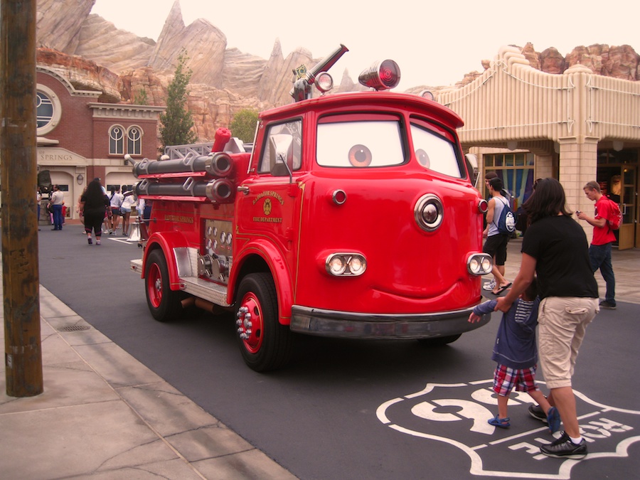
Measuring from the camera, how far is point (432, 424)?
479 cm

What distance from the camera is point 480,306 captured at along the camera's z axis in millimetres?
4734

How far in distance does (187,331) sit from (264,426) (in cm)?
343

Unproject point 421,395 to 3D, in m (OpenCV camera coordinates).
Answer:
(0.88, 1.34, 5.45)

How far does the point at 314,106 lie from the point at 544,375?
3120 millimetres

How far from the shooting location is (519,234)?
71.8 feet

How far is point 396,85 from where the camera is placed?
6348mm

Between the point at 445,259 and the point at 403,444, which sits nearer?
the point at 403,444

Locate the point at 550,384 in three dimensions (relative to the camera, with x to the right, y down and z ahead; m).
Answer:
(1.55, 0.97, 4.25)

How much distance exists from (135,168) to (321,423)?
18.4ft

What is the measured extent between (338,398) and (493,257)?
6025 millimetres

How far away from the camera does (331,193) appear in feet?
17.6

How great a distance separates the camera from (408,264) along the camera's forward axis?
546 cm

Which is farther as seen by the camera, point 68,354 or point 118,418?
point 68,354

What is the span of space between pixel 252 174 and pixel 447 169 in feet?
6.61

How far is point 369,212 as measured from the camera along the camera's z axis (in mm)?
5402

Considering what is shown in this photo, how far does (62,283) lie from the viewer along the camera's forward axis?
38.9ft

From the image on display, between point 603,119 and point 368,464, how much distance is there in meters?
14.3

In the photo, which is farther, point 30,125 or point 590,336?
point 590,336

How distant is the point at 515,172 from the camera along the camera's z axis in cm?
2148

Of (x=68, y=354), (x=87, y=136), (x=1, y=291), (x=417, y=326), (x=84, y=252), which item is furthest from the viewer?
(x=87, y=136)

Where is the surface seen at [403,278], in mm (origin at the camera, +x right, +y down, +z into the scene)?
(724, 333, 5465)

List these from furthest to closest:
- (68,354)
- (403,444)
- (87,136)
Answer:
1. (87,136)
2. (68,354)
3. (403,444)
